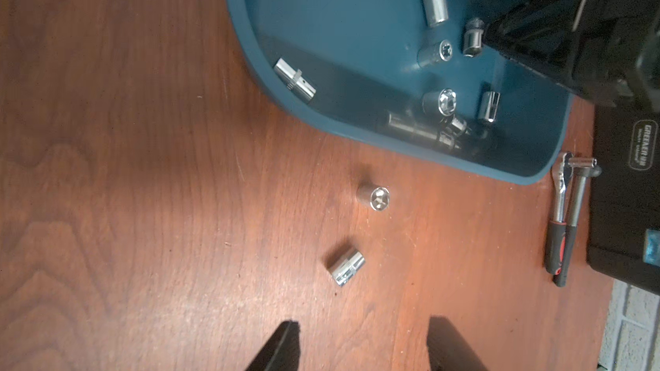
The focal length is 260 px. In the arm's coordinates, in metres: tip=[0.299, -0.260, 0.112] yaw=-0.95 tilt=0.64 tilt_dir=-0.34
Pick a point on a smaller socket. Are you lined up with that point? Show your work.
Smaller socket: at (439, 52)
Where the gripper would land, going straight down: (292, 238)
Offset right in the image ≈ 0.104 m
Offset up in the image ≈ 0.122 m
Image right, in the arm's axes = (cos(yaw), sin(yaw)) = (cos(-0.95), sin(-0.95)) = (0.582, -0.813)
Image up, in the arm's axes = (-sin(yaw), cos(yaw)) = (0.813, 0.582)
Move = offset right × image right + offset up × image up = 0.104 × (0.582, -0.813) + 0.122 × (0.813, 0.582) = (0.160, -0.014) m
Target = tip + move = (0.299, -0.260) + (0.160, -0.014) = (0.459, -0.274) m
Distance to move = √(0.160² + (-0.014)²) = 0.161 m
Lined up (within 0.02 m)? 0.161 ≥ 0.02, so no
